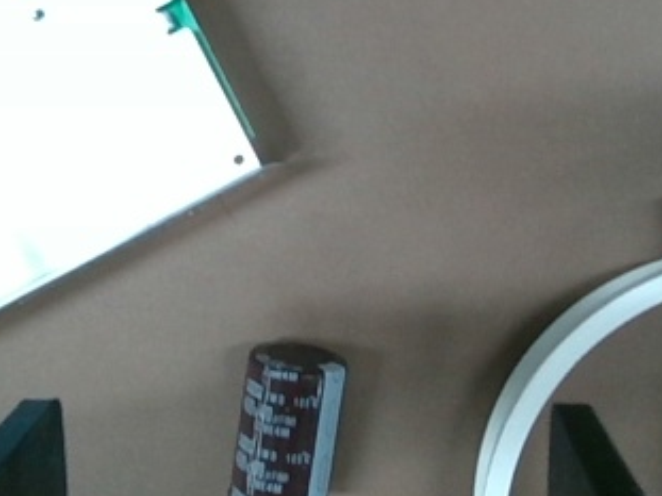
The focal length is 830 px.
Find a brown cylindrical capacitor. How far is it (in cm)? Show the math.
Pixel: (296, 382)
Opposite edges: (238, 427), (333, 440)
Apparent span = √((333 − 238)² + (440 − 427)²) = 96 px
Physical span ≈ 2.8 cm
Distance from the camera = focal length × physical span / apparent span = 830 × 2.8 / 96 = 24.2 cm
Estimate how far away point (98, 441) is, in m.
0.269
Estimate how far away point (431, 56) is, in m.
0.260
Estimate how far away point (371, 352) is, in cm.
26.2
